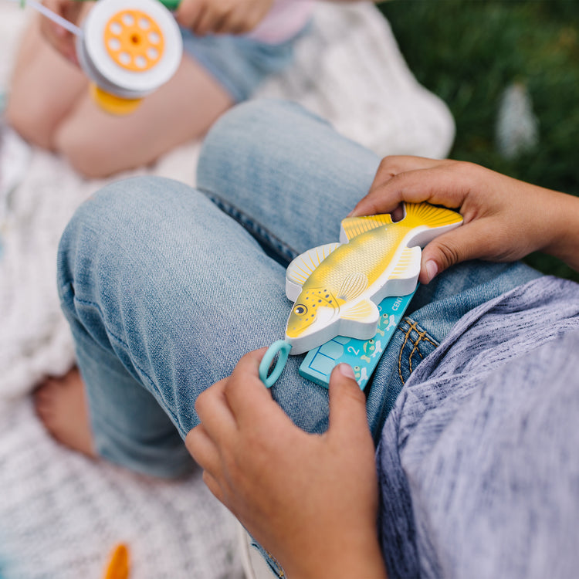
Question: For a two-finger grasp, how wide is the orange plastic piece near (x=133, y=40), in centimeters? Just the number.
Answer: 4.6

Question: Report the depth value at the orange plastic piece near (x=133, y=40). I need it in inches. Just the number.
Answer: 20.6

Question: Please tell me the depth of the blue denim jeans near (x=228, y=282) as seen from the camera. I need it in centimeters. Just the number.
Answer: 43.4

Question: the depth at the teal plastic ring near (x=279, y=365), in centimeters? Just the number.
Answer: 40.6

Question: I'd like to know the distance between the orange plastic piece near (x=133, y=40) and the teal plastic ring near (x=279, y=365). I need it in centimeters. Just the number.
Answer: 27.2

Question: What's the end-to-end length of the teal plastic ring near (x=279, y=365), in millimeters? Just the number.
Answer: 28

